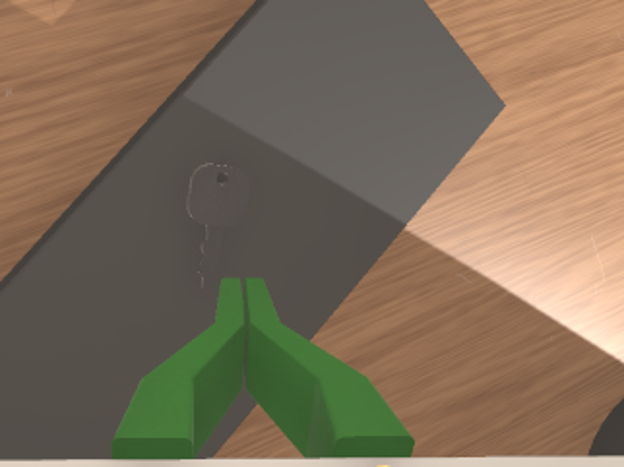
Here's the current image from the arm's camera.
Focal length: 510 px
The camera sees pixel [615, 309] at a depth of 11.2 inches.
The distance between the lens and pixel [326, 311] is 7.3 inches.
The distance from the camera to pixel [597, 415] exceeds that to pixel [355, 45] by 4.9 inches.
The nearer to the camera, of pixel [305, 291] and the box near [123, 268], is the box near [123, 268].
The picture puts pixel [543, 130] at a depth of 9.6 inches.
The picture puts pixel [504, 262] at a depth of 9.8 inches.
